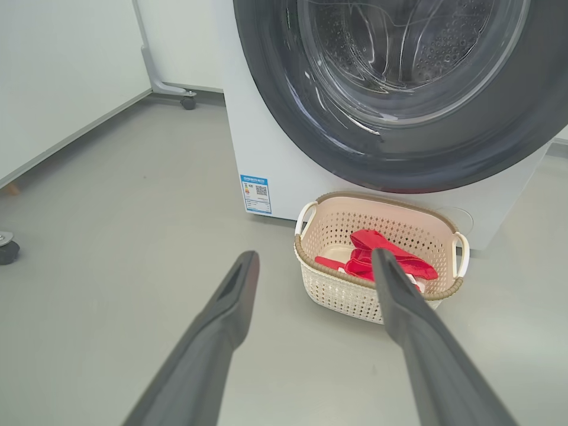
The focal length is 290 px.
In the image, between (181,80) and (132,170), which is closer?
(132,170)

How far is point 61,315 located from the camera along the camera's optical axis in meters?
0.502

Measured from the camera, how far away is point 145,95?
1187 mm

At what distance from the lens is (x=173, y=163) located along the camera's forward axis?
87.5cm

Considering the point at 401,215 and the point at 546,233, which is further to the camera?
the point at 546,233

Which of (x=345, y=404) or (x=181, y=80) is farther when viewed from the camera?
(x=181, y=80)

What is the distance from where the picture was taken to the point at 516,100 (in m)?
0.395

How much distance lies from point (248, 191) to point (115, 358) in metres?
0.414

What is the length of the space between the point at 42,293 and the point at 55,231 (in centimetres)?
16.2

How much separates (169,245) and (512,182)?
2.285 feet

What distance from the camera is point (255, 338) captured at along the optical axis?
498 mm

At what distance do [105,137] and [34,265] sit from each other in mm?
522

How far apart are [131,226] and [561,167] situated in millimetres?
1495

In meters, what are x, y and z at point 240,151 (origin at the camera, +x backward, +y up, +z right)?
(-0.654, 0.134, -0.091)

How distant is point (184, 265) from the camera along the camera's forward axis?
0.603 m

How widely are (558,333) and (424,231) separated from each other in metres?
0.390

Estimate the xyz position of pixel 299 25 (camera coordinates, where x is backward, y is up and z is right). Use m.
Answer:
(-0.484, 0.309, 0.027)

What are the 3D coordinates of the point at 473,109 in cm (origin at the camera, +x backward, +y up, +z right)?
(-43.0, 16.4, 29.7)

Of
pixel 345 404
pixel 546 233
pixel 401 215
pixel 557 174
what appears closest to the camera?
pixel 345 404

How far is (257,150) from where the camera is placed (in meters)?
0.637

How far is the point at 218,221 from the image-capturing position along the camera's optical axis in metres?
0.707

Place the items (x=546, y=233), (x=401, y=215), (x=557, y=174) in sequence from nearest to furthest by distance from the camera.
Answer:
(x=401, y=215) → (x=546, y=233) → (x=557, y=174)

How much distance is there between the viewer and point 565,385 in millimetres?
462
